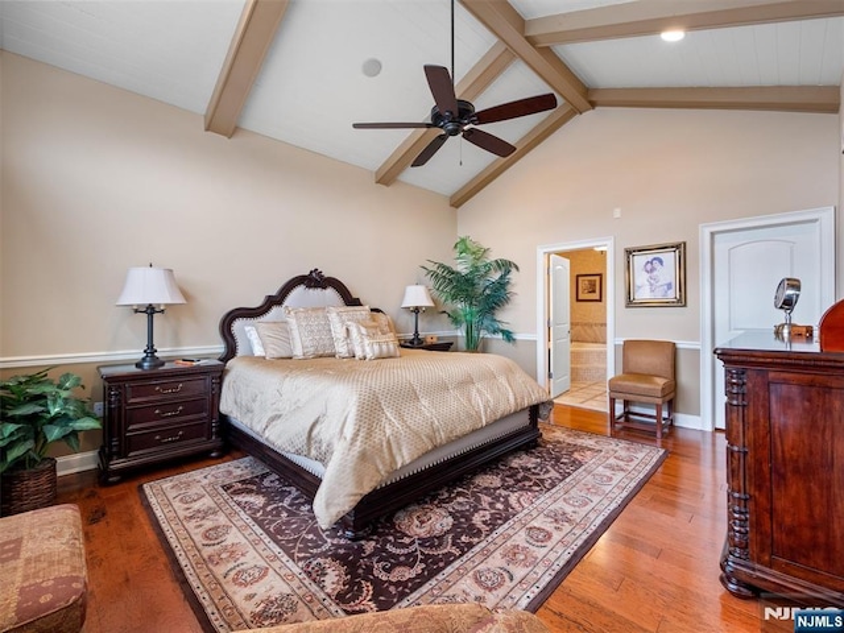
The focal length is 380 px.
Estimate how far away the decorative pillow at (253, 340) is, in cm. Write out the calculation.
Edge pixels: (249, 325), (260, 356)
True span ≈ 33.0 cm
Apparent span = √((260 − 249)² + (356 − 325)²) = 33 px
Depth = focal length × true span / apparent span = 380 × 33.0 / 33 = 380.0 cm
